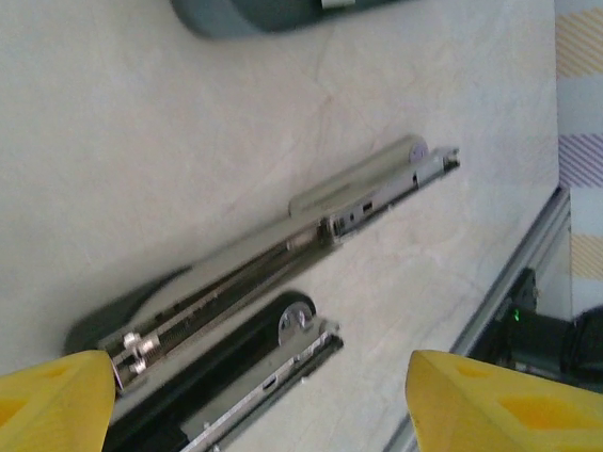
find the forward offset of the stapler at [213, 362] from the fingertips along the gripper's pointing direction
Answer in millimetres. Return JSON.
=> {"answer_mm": 84}
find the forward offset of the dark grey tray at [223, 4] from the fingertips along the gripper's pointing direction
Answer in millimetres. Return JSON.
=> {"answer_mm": 103}
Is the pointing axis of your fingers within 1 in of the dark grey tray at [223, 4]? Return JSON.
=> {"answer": false}
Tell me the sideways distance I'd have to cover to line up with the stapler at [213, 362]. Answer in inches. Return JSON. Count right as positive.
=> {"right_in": -0.8}
